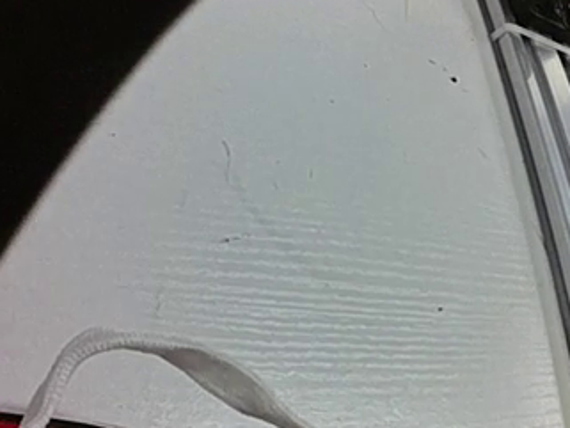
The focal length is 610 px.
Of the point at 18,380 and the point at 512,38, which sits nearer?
the point at 18,380

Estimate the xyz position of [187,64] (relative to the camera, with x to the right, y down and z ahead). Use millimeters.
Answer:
(-39, -57, 229)

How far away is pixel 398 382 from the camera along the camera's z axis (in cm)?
19.7

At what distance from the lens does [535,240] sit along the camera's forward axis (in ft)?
0.847

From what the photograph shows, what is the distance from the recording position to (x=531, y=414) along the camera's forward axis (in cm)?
20.9

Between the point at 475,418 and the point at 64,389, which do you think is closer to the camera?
the point at 64,389

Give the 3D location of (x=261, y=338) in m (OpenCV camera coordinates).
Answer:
(-0.008, 0.039, 0.187)

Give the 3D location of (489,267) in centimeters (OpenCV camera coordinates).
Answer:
(8.4, 2.2, 23.8)

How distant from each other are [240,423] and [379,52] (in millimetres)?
185

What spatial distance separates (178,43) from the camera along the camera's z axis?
23.4 cm

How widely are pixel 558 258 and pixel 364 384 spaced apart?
12.5 cm

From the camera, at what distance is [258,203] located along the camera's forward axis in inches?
8.30

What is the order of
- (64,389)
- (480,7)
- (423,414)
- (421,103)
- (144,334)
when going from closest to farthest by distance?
(64,389)
(144,334)
(423,414)
(421,103)
(480,7)

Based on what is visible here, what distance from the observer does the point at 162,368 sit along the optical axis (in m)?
0.168

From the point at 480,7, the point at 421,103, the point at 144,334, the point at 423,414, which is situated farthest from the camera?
the point at 480,7

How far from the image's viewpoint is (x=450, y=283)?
226mm

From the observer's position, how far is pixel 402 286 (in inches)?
8.54

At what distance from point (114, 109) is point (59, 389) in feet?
0.330

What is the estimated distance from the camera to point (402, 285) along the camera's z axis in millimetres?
218

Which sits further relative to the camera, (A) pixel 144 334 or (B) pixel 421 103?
(B) pixel 421 103

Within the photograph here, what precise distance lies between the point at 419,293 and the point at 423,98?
102 millimetres

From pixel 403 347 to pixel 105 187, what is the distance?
0.114 m

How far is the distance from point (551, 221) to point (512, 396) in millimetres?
93
